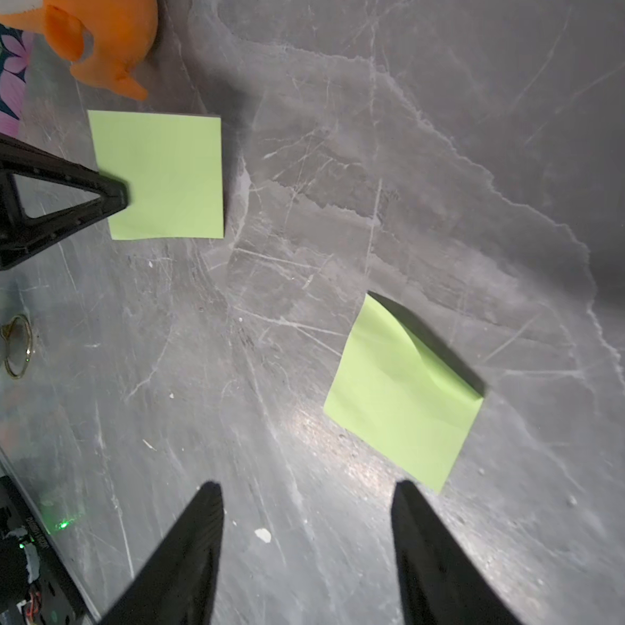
Edge to edge, the green page near <158, 151> spans 7.0 cm.
In camera coordinates, the green page near <158, 151> has a depth of 22.4 cm.
